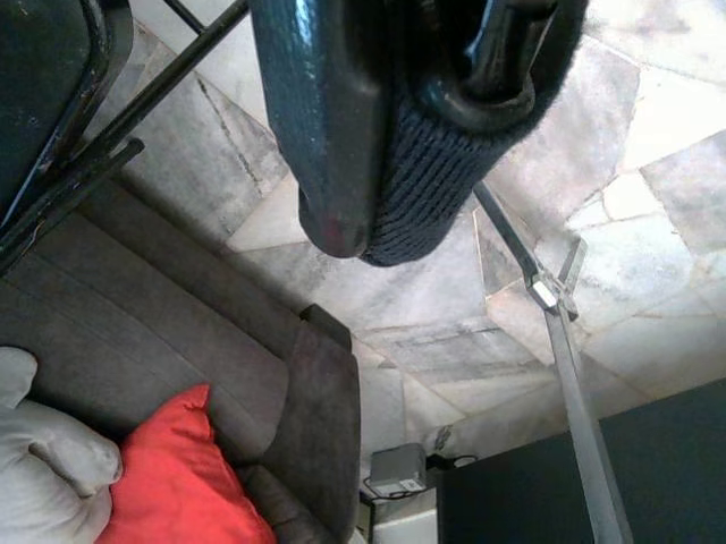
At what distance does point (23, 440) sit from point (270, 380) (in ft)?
1.152

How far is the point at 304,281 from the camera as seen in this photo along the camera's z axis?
3.249ft

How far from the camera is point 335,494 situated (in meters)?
0.804

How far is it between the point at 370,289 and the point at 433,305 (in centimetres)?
14.5

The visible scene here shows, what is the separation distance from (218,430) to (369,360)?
1.699 ft

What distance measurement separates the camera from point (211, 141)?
2.648ft

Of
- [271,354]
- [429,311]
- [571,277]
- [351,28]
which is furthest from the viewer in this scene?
[429,311]

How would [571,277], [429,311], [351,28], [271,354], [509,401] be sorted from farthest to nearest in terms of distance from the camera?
1. [509,401]
2. [429,311]
3. [271,354]
4. [571,277]
5. [351,28]

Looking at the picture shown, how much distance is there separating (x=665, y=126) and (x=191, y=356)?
0.821m

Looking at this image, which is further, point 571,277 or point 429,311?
point 429,311

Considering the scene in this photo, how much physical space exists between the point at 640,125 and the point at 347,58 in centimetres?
80.8

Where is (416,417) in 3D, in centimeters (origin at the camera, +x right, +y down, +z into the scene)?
(14.9, 39.0, 128.5)

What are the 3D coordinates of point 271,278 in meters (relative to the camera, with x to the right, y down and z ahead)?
(-0.201, -0.003, 0.992)

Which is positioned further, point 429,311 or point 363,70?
point 429,311

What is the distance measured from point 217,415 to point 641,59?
2.673ft

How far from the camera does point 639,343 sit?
1024mm

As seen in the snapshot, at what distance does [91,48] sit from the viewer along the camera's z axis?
33.3cm

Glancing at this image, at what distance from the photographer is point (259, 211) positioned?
35.00 inches

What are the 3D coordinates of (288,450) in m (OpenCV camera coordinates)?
(-0.128, 0.291, 0.773)

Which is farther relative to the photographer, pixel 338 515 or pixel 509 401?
pixel 509 401

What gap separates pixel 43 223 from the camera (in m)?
0.469

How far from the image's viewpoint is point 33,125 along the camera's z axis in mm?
371

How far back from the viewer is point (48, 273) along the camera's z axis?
60.9cm
